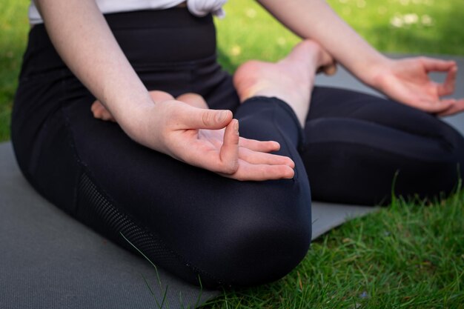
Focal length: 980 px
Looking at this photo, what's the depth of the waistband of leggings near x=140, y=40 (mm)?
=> 1387 mm
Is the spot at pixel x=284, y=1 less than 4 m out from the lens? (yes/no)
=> yes
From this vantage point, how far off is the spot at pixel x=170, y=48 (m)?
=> 1.406 m
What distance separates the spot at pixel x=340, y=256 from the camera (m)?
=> 1.351 m
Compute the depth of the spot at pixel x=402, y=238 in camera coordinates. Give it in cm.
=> 139.8 cm
